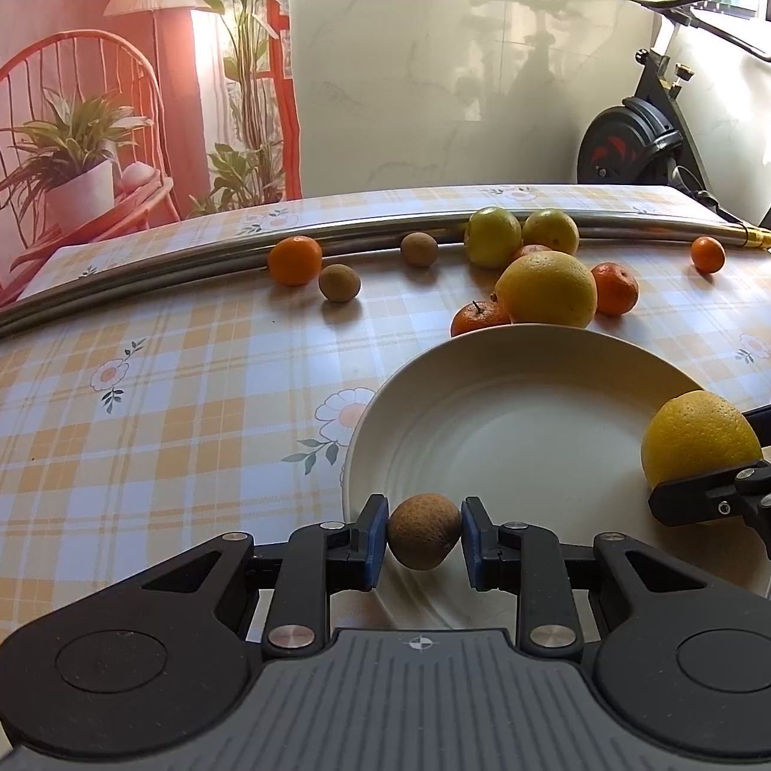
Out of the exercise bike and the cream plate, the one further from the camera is the exercise bike.
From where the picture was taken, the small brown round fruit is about 13.6 centimeters away.
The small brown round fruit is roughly 2.3 centimeters across.
